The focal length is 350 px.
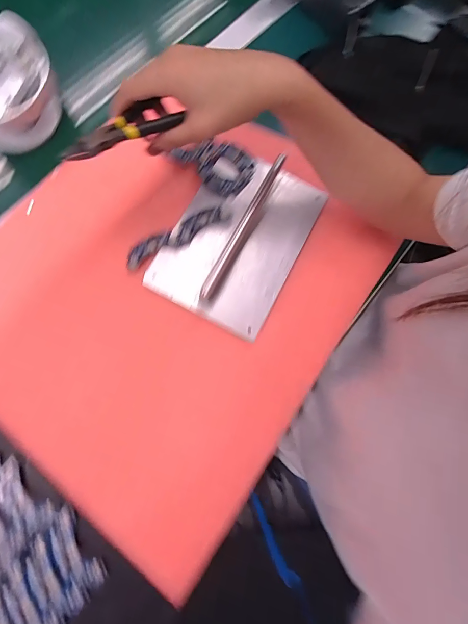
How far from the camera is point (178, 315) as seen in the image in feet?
1.461

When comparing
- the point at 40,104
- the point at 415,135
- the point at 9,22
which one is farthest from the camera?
the point at 415,135

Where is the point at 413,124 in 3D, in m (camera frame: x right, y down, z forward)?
(0.244, -0.257, 0.455)

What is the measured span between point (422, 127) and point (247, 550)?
68.8 centimetres

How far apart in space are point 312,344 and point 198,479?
0.199 meters

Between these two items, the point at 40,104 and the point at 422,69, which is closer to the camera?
the point at 40,104

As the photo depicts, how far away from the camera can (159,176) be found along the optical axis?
385 mm

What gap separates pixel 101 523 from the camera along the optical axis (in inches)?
14.45

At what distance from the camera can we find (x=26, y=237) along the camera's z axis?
39.3 cm

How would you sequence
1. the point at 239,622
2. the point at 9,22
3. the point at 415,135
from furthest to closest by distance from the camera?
the point at 239,622 → the point at 415,135 → the point at 9,22

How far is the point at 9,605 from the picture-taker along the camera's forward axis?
0.341 meters

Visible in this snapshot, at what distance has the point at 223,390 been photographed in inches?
17.60

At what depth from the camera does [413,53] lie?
0.467 m

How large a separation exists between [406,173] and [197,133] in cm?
20.4

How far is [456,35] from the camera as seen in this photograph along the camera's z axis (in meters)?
0.451

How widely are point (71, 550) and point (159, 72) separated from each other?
0.418 m

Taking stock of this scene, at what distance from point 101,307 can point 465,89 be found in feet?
1.925

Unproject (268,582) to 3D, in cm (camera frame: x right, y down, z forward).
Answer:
(4.9, 39.7, 60.6)

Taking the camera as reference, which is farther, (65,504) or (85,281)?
(85,281)

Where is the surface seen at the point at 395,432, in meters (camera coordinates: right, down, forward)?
(0.126, 0.090, 0.303)

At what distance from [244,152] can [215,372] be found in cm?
27.5

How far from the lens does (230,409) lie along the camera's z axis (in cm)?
44.3

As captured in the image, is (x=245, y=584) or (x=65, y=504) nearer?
(x=65, y=504)
